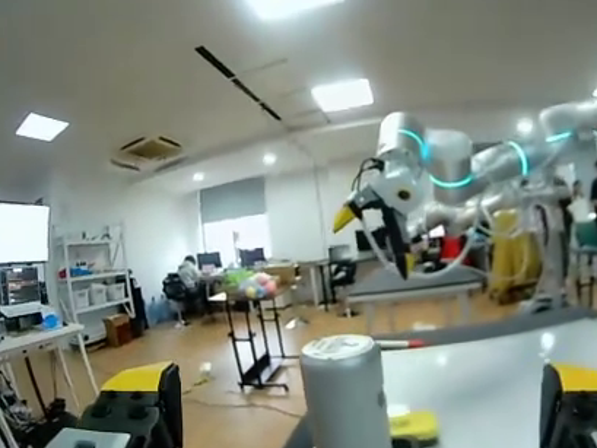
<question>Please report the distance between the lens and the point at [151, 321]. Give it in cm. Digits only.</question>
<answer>460.1</answer>
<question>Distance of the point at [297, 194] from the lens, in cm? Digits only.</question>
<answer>535.1</answer>
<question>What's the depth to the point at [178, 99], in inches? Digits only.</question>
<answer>112.0</answer>
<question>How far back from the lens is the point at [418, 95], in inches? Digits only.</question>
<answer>126.9</answer>
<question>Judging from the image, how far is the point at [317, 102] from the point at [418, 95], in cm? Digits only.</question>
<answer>118.7</answer>
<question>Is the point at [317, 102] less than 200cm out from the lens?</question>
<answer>No.</answer>
